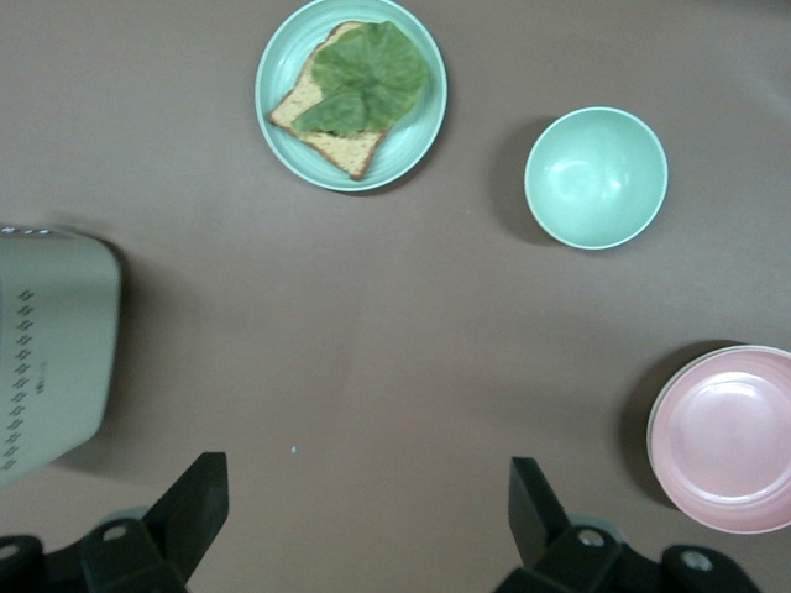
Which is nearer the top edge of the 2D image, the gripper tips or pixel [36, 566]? the gripper tips
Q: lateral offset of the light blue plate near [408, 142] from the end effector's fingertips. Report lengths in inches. right by 0.8
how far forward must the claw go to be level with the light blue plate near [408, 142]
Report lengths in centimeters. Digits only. 36.2
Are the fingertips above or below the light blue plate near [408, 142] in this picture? below
